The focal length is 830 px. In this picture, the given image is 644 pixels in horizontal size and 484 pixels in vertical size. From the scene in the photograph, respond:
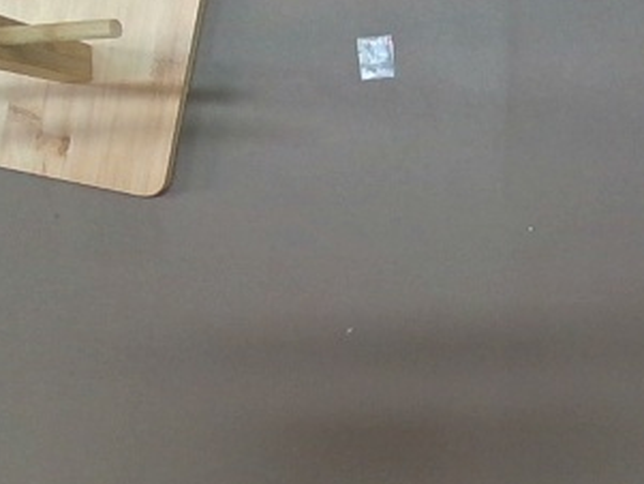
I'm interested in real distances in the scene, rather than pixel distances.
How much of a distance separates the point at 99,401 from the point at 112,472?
0.171 ft

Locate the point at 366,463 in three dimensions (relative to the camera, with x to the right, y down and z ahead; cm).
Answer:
(3.4, 15.8, 60.5)

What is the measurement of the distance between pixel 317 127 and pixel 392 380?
0.613 feet

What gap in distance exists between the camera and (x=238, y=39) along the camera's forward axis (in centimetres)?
58.7

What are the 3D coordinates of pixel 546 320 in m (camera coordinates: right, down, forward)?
(0.160, 0.056, 0.577)

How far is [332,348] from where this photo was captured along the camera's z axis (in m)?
0.60

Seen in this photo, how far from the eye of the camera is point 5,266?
626 millimetres

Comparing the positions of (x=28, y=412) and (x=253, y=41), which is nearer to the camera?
(x=253, y=41)

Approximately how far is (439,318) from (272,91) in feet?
0.65

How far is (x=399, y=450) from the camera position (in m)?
0.60

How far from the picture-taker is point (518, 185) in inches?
22.48

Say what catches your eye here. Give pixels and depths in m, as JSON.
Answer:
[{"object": "small scrap", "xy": [377, 56], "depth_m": 0.575}]

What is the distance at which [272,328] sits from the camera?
604 millimetres

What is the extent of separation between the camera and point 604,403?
577mm

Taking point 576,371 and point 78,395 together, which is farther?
point 78,395

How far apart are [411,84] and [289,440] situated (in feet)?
0.88

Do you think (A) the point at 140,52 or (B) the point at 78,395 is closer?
(A) the point at 140,52

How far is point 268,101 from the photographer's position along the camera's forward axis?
58.9 cm
